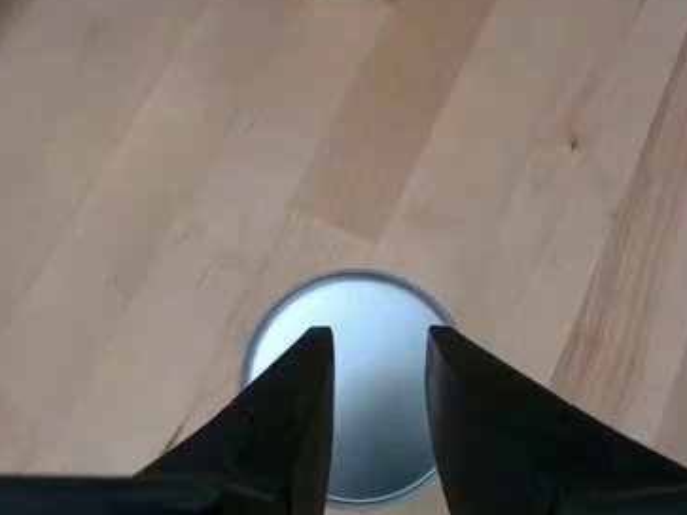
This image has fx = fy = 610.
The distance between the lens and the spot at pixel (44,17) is 327 mm.
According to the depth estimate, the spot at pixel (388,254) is 288 mm from the camera.
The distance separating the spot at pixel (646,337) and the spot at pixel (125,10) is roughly 310 mm.
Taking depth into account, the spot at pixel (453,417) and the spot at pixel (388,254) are 201 mm apart.
